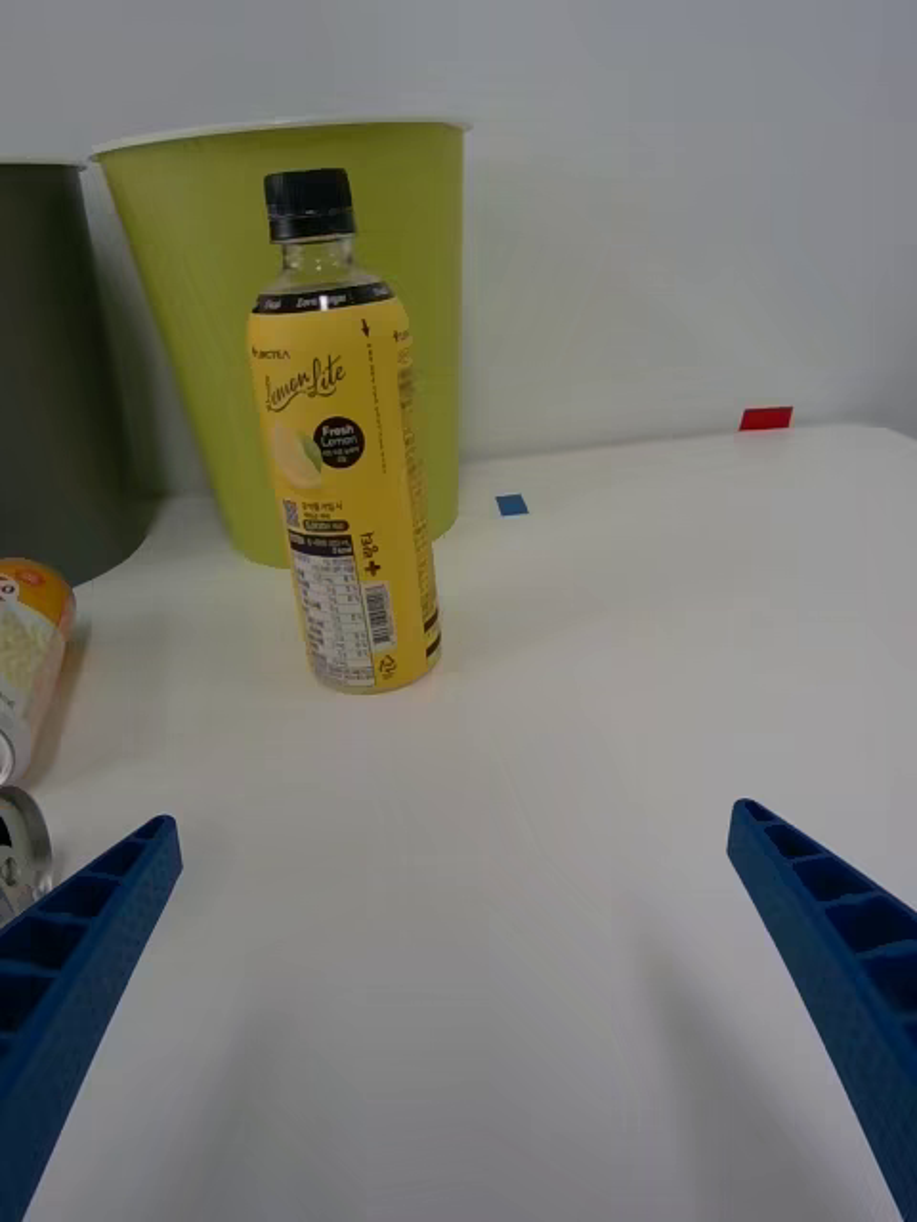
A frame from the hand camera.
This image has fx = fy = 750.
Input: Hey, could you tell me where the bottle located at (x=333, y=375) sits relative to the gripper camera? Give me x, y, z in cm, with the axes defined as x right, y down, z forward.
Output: (-4.4, -8.5, 26.7)
